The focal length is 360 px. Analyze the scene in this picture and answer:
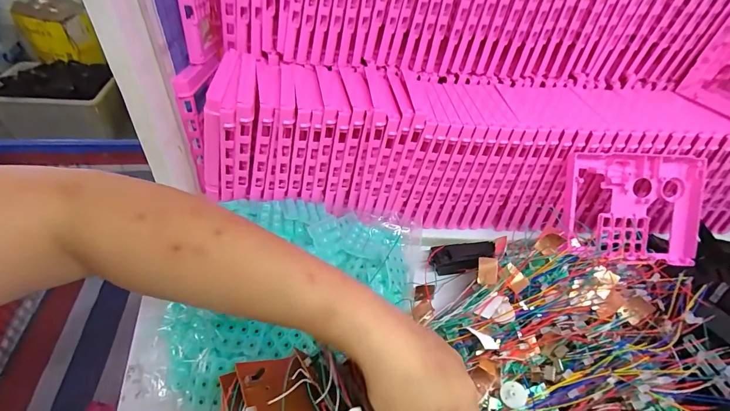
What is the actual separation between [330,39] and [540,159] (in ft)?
1.039

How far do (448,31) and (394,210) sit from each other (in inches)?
9.88

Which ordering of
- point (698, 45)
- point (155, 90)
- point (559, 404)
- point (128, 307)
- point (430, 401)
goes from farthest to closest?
1. point (128, 307)
2. point (698, 45)
3. point (155, 90)
4. point (559, 404)
5. point (430, 401)

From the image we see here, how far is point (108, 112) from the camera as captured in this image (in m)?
1.524

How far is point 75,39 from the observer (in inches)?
62.73

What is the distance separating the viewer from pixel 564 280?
0.384m

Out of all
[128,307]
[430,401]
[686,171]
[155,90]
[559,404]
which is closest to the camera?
[430,401]

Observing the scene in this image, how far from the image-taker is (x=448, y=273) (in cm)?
48.9

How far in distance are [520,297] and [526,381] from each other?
3.26 inches

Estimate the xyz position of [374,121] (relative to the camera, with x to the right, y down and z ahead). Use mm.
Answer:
(11, -97, 413)

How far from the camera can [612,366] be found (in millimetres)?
332

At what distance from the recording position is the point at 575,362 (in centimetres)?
34.5

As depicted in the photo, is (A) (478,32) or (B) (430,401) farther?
(A) (478,32)

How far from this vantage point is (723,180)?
469mm

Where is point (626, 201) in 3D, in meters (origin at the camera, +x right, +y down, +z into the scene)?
(0.322, -0.005, 0.444)

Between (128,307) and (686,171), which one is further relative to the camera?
(128,307)

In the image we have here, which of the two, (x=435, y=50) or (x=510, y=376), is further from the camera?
(x=435, y=50)

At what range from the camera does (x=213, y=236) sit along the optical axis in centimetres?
23.1

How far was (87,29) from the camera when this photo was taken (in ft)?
5.107

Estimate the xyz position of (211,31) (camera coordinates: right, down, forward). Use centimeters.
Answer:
(-22.8, -25.8, 53.4)

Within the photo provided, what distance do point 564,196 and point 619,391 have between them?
0.801 ft

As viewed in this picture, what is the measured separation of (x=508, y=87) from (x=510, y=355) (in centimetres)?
36.8

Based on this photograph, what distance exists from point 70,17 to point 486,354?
2.100m
